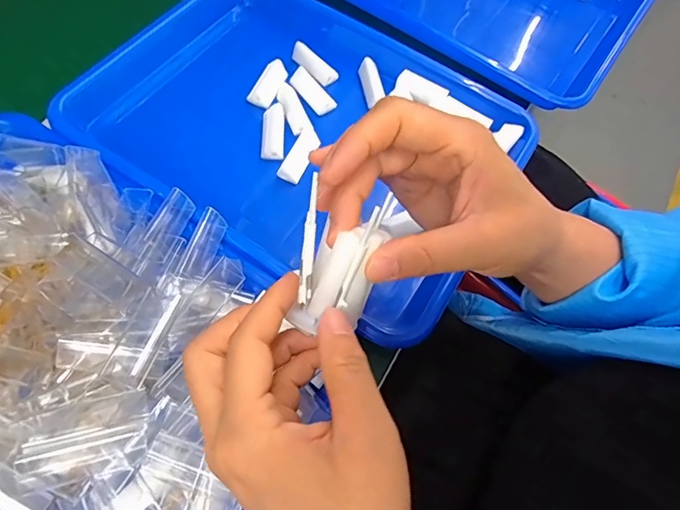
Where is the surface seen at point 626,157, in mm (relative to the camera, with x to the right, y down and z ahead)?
(1135, -388, 1847)

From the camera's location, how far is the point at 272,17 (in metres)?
0.424

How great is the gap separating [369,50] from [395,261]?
293 mm

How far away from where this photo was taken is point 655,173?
184.9cm

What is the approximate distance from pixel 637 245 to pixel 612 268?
0.017m

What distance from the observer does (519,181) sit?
0.701 feet

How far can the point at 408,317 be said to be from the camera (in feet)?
0.990

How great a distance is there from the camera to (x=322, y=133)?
15.27 inches

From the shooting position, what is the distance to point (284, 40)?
42.2 centimetres

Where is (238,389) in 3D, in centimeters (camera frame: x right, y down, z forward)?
(-3.8, 5.0, 16.7)

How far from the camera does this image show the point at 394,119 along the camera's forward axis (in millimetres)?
189

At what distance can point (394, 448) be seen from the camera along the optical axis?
6.78 inches

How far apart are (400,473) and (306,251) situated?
100 mm

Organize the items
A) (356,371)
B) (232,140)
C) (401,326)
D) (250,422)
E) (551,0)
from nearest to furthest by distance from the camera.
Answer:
(250,422), (356,371), (401,326), (232,140), (551,0)

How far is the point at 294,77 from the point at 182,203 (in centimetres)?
17.0

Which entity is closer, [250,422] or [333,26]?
[250,422]

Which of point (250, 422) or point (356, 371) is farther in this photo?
point (356, 371)

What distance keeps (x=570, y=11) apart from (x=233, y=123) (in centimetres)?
42.6

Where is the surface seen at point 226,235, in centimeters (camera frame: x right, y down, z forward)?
(-7.7, -1.3, 30.7)

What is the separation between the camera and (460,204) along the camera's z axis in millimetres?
212

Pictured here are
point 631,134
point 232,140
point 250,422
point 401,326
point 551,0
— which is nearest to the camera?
point 250,422

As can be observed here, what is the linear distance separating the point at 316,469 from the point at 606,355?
17.1 centimetres

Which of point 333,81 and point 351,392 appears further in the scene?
point 333,81
